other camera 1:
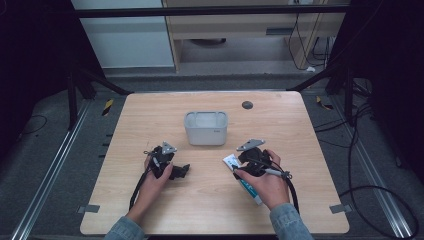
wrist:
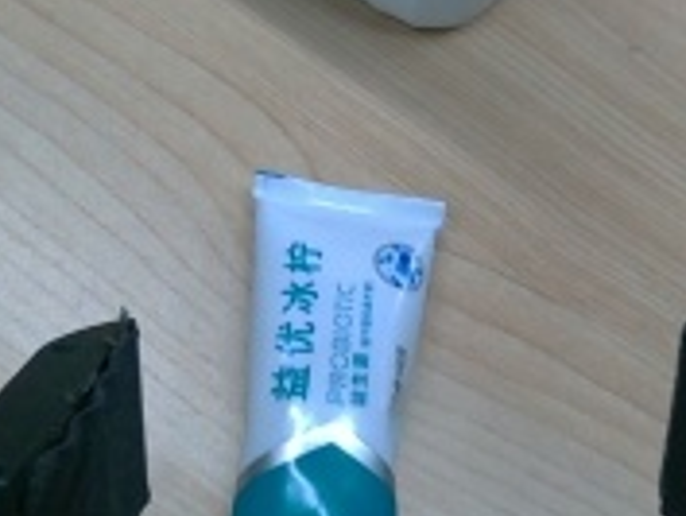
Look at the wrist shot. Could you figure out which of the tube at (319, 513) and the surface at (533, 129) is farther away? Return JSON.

{"result": "surface at (533, 129)"}

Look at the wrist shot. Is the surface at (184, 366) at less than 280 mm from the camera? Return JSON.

{"result": true}

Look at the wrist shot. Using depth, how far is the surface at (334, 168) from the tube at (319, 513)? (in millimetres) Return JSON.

{"result_mm": 90}

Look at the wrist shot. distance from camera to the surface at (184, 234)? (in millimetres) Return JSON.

{"result_mm": 202}

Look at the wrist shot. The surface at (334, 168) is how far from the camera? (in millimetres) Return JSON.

{"result_mm": 215}

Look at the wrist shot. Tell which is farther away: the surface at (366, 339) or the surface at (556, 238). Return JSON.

{"result": "surface at (556, 238)"}

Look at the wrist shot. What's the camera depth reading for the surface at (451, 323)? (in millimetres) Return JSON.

{"result_mm": 202}

